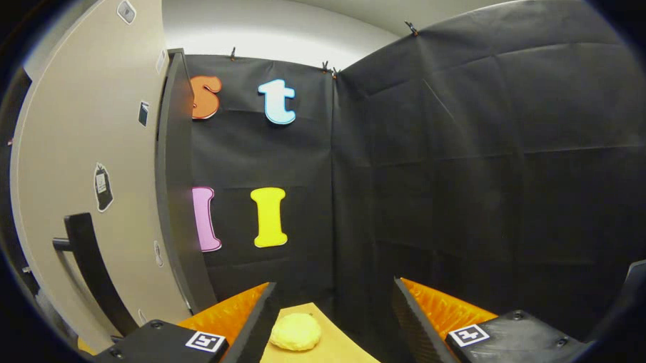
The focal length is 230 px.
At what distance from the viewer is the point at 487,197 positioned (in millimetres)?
469

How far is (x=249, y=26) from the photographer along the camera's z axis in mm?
917

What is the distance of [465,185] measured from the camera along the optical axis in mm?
525

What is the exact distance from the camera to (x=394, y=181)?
0.74 metres

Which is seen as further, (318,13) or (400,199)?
(318,13)

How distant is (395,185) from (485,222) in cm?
33.6

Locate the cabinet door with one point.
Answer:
(86, 155)

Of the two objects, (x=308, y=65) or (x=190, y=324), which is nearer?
(x=190, y=324)

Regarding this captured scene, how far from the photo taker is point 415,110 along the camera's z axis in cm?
65.9

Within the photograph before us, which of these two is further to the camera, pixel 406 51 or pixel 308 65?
pixel 308 65

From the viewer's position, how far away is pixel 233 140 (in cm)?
81.5

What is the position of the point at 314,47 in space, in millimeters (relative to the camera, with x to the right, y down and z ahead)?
(-56, -852, 1078)

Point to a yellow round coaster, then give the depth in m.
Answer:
[295, 333], 0.468 m

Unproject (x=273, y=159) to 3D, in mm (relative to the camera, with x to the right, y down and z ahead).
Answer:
(-199, -99, 891)

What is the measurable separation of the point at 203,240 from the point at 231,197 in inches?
8.48

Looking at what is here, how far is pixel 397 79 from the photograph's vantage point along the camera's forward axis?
28.18 inches

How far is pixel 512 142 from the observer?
0.41 m

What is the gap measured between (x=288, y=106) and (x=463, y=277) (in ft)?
3.18

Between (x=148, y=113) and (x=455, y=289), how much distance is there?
828mm
